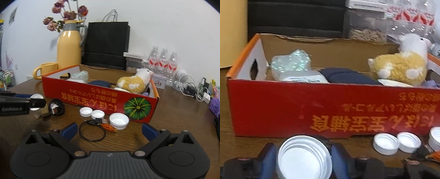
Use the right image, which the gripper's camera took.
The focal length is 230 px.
### the red cardboard box at <336, 115> or the plush sheep at <400, 66> nearer to camera
Answer in JSON.
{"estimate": "red cardboard box"}

### Of the large white jar lid at <305, 166> and the spot at pixel <379, 146>, which lies nearer to the camera? Answer in JSON.
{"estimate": "large white jar lid at <305, 166>"}

### Which has more distance from the camera: the spot at pixel <273, 127> or the spot at pixel <314, 150>? Answer in JSON.
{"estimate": "spot at pixel <273, 127>"}

